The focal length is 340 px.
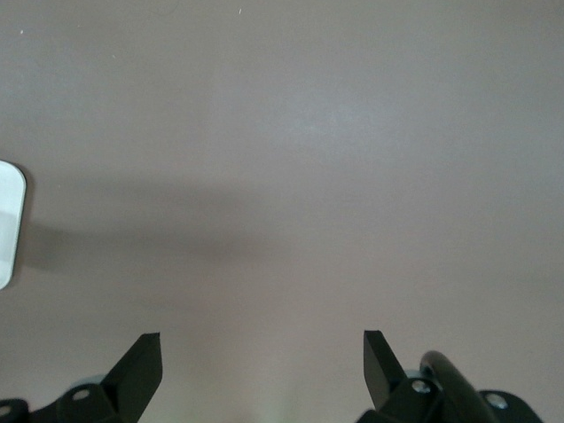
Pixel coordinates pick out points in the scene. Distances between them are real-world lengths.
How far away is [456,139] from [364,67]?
0.192 metres

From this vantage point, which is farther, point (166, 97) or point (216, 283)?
point (216, 283)

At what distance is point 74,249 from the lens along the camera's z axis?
57.3cm

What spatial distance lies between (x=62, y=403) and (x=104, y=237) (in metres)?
0.525

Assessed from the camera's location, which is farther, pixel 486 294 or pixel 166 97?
pixel 486 294

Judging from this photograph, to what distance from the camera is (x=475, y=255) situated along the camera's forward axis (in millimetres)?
599

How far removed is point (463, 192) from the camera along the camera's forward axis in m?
0.578

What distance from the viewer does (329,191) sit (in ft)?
1.872

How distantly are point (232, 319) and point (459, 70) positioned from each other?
56.1 centimetres

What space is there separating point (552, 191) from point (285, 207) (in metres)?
0.463

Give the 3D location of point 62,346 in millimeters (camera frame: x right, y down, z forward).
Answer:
(-388, 239, 604)

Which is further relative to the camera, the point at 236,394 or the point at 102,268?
the point at 236,394

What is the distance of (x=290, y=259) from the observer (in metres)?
0.589

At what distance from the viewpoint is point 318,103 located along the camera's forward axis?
1.786 feet

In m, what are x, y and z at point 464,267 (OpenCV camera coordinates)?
(0.323, 0.099, 0.602)

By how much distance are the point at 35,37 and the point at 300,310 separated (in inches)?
23.64

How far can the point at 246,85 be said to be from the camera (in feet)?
1.760

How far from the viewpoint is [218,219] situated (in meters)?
0.572

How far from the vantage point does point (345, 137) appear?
55.5 centimetres

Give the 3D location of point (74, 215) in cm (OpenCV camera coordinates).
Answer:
(-34.2, 0.6, 56.3)

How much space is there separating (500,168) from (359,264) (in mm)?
288
